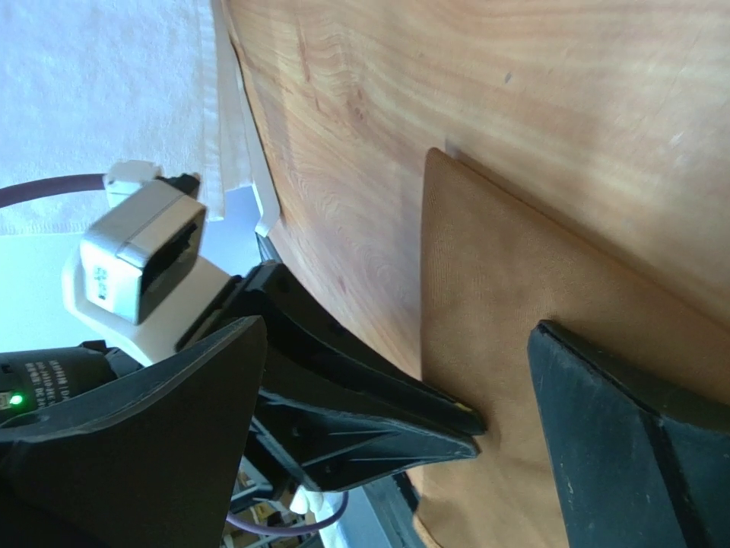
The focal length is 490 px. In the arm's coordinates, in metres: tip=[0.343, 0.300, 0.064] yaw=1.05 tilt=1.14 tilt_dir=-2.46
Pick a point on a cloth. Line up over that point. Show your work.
Cloth: pixel (515, 272)
Going straight down, the gripper lands at: (528, 286)
Offset right in the picture ≈ -0.008 m
Offset up in the picture ≈ 0.001 m
Picture right, in the arm's axes = (cos(yaw), sin(yaw)) = (cos(1.05), sin(1.05)) = (0.498, 0.867)
Picture up, in the arm's axes = (-sin(yaw), cos(yaw)) = (-0.867, 0.498)
Move = offset right × picture right + offset up × picture up = -0.008 × (0.498, 0.867) + 0.001 × (-0.867, 0.498) = (-0.005, -0.006) m
Target = tip + move = (0.343, 0.300) + (-0.005, -0.006) = (0.338, 0.294) m
Distance to move = √((-0.005)² + (-0.006)²) = 0.008 m
Lined up to begin with (within 0.02 m)? 0.008 < 0.02, so yes
